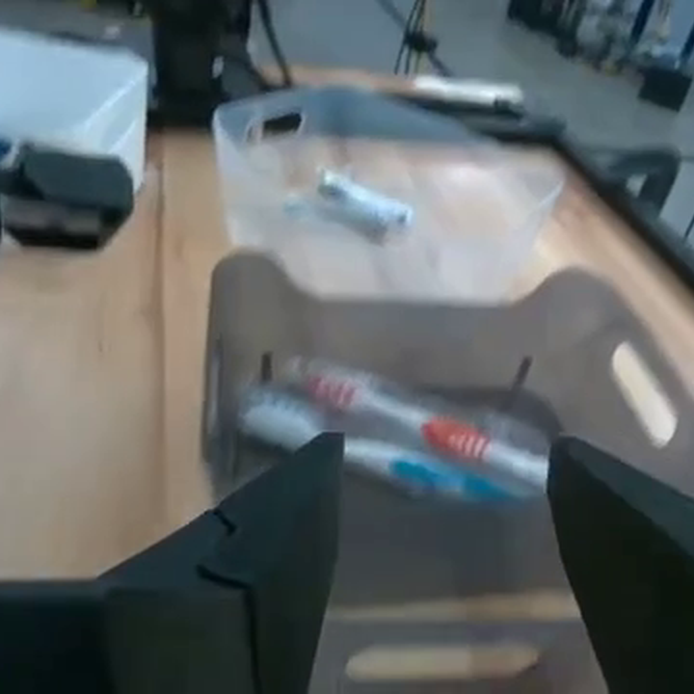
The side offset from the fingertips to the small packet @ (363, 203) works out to 0.039 m left.
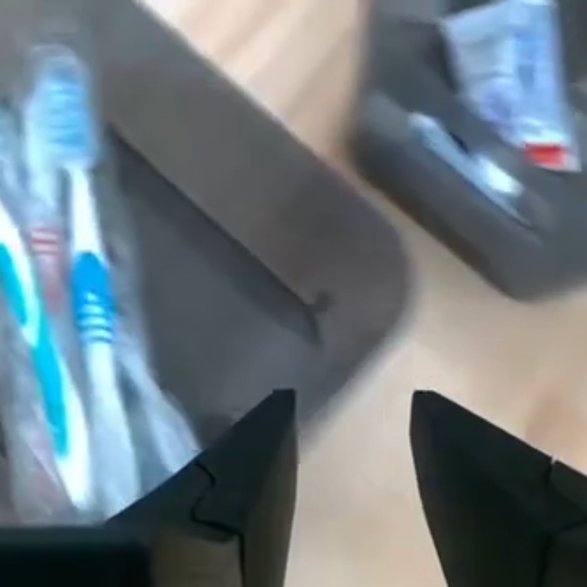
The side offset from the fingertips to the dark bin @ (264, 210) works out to 0.026 m left.
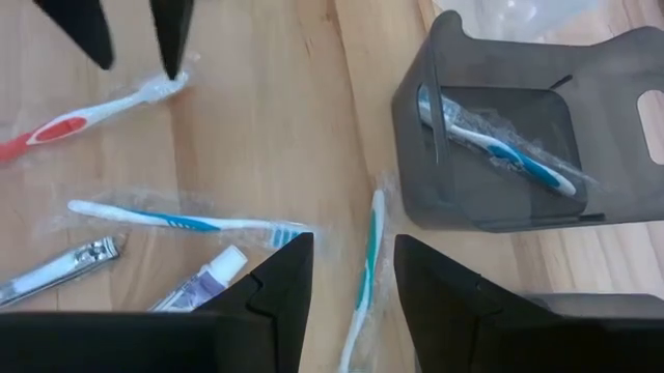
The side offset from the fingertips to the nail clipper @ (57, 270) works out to 0.173 m left.
